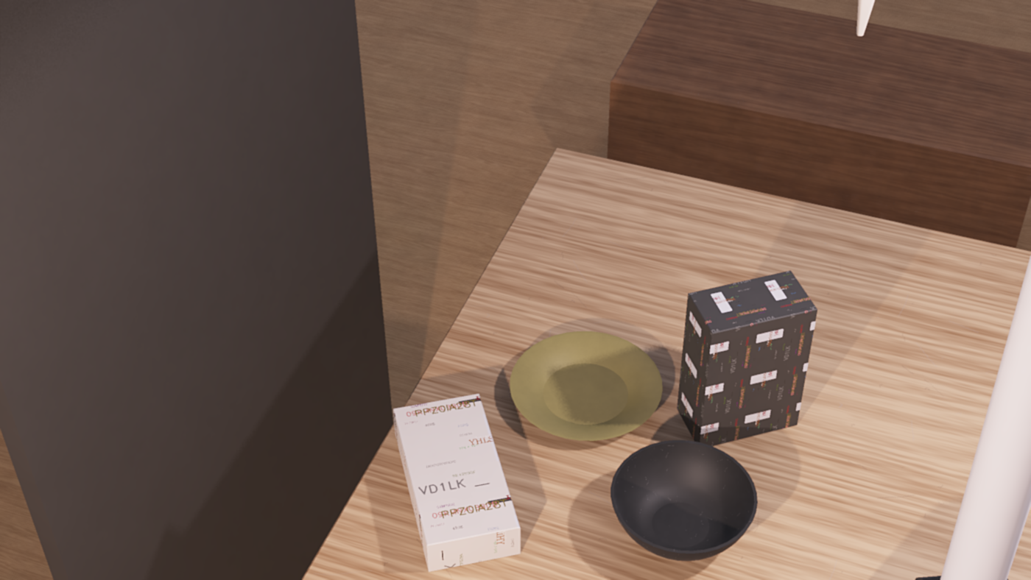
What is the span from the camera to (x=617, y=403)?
1.502m

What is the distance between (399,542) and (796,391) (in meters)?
0.409

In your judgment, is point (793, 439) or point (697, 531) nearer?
point (697, 531)

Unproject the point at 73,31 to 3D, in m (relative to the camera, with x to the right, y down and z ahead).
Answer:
(-0.377, -0.221, 1.274)

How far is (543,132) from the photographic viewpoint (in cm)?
320.1

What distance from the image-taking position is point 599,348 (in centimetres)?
155.0

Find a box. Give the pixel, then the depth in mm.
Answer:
(456,483), 1381 mm

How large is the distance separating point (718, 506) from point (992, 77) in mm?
1584

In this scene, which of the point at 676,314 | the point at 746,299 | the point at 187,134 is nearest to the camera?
the point at 746,299

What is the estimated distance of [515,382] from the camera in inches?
59.34

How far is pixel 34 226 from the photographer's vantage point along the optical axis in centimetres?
128.8

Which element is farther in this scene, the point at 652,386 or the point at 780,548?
the point at 652,386

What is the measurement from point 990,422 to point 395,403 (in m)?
1.654

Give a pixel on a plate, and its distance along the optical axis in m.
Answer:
[585,386], 1.521 m

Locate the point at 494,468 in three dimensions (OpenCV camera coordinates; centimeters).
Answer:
(-2.0, 16.7, 139.4)

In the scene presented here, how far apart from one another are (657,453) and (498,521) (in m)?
0.170

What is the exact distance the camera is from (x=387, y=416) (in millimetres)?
2280

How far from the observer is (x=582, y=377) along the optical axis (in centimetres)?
152.9

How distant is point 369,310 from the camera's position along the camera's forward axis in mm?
2099
